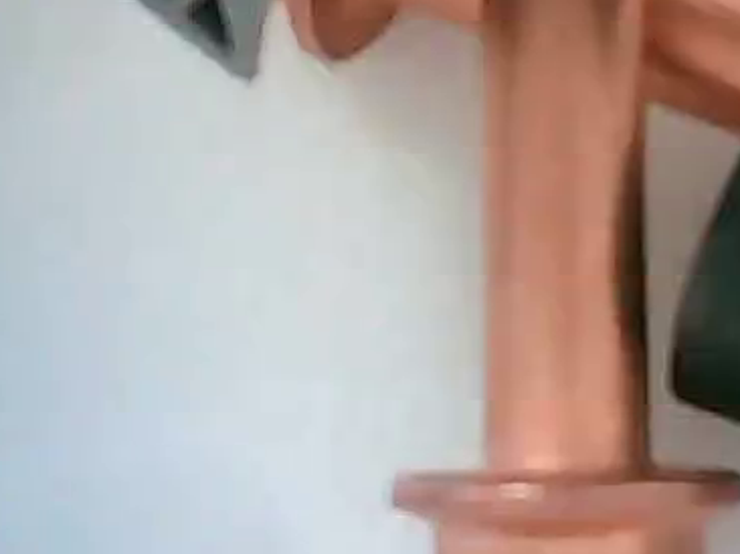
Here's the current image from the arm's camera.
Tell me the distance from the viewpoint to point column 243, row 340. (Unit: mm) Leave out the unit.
164

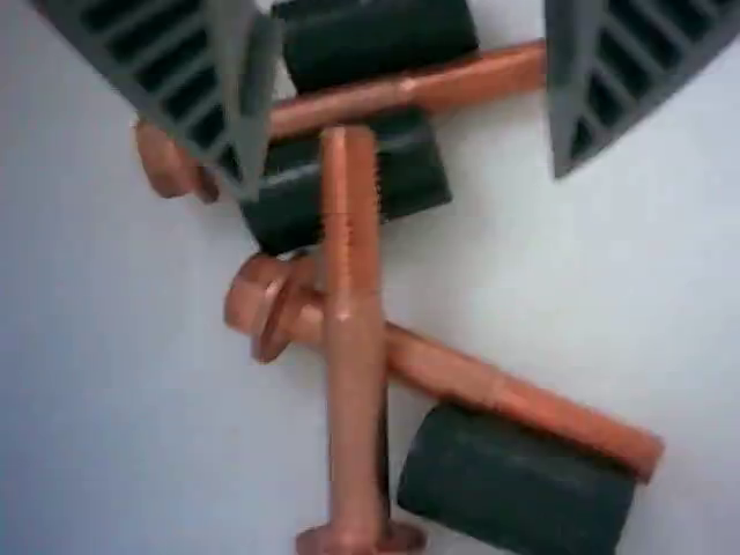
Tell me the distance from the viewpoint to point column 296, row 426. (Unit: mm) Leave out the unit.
226

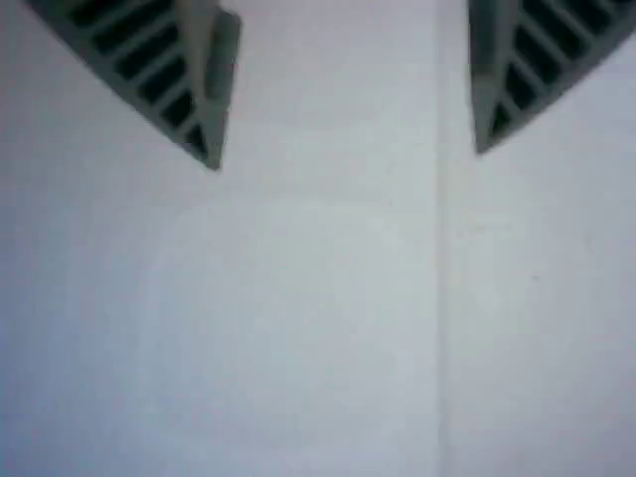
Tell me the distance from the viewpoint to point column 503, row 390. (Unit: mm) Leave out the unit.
233

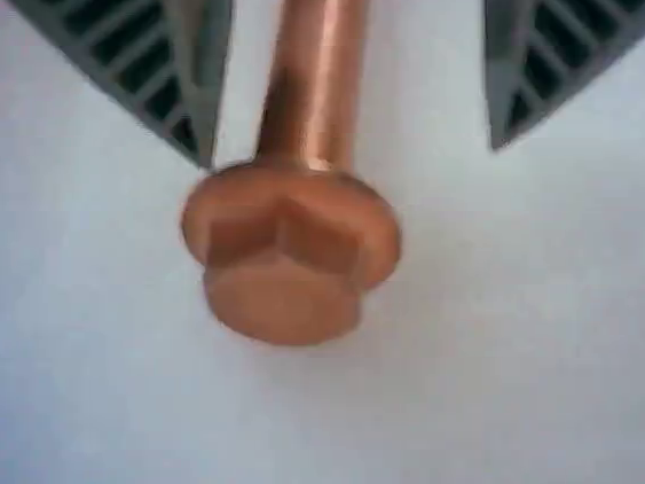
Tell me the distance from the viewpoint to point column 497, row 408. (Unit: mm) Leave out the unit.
175

